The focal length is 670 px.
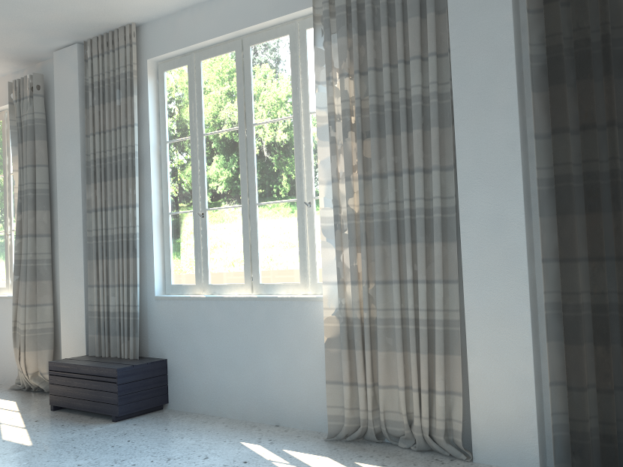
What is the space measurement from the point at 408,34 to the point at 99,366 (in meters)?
3.37

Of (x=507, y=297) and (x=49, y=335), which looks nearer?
(x=507, y=297)

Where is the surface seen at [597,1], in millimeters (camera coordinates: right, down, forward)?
(1482, -1202, 3455)

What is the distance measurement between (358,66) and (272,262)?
5.12 ft

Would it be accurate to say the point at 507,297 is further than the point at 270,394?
No

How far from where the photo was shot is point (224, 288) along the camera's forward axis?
17.1 feet

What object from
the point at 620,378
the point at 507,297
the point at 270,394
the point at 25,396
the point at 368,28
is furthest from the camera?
the point at 25,396

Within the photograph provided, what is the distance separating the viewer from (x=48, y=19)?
543 cm

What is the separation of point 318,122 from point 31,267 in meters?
3.39

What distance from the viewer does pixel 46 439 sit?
4649mm

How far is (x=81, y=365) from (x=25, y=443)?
85 cm

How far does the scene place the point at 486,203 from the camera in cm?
372

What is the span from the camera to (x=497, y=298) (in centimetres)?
369

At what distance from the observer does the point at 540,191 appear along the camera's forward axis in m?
3.62

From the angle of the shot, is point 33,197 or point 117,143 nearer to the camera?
point 117,143

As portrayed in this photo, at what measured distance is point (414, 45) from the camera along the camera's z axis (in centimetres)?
401

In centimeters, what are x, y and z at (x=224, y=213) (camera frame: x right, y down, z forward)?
(-69, -16, 522)

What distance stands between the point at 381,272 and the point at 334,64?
4.68 ft

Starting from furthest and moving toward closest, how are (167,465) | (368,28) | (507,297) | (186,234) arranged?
(186,234) → (368,28) → (167,465) → (507,297)

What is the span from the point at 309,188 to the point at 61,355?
3.04m

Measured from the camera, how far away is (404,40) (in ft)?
13.5

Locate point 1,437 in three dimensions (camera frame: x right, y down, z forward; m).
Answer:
(-2.21, 1.46, 4.76)

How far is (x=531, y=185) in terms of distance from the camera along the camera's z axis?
3.69 meters
